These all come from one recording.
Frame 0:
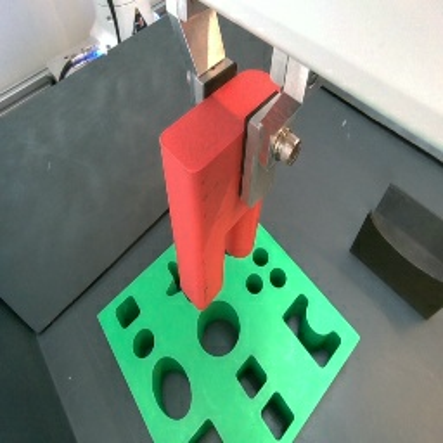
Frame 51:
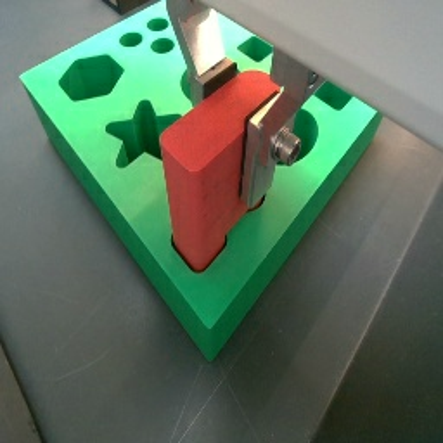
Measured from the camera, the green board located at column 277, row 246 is 6.5 inches away.
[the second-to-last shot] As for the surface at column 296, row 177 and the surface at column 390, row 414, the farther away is the surface at column 296, row 177.
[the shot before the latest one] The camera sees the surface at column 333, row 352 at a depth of 13.3 inches.
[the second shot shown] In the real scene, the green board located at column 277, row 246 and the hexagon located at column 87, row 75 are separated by 8.6 inches, point to point.
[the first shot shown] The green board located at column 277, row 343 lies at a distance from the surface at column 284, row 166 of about 10.7 inches.
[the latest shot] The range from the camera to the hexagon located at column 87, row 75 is 10.1 inches.
